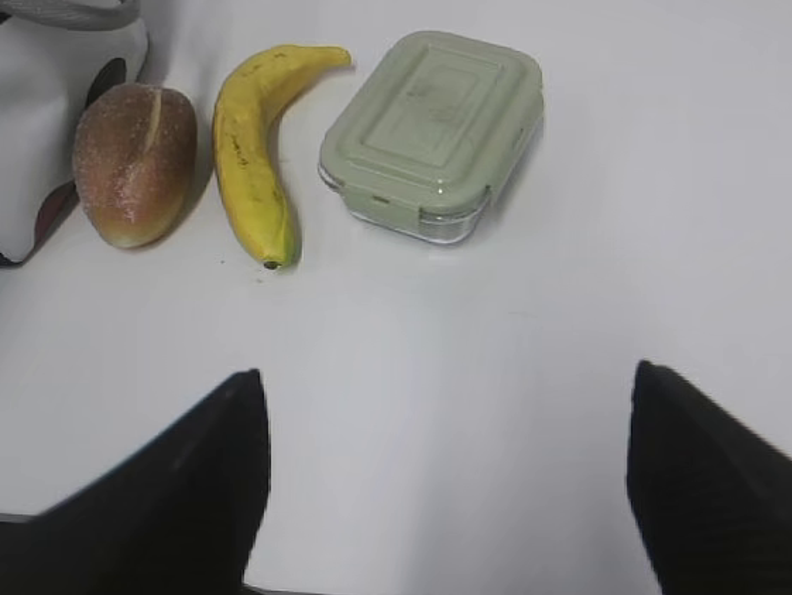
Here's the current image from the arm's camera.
Query: Someone sees this photo directly on a screen. Which half, left or right, should they look at to find the banana at (261, 86)?
Result: left
Query: If a scanner bar swept this photo starting at its right side, which would it pass over sooner, the banana at (261, 86) or the grey strap handle at (30, 4)?
Result: the banana
Query: I want to add a text label beside the grey strap handle at (30, 4) on its side away from the gripper. Should it go to the right or left of the grey strap handle at (30, 4)?
Result: left
Query: If the robot collected items in top-down order as shown in the photo, which of the bread at (136, 136) or the grey strap handle at (30, 4) would be collected earlier?
Result: the grey strap handle
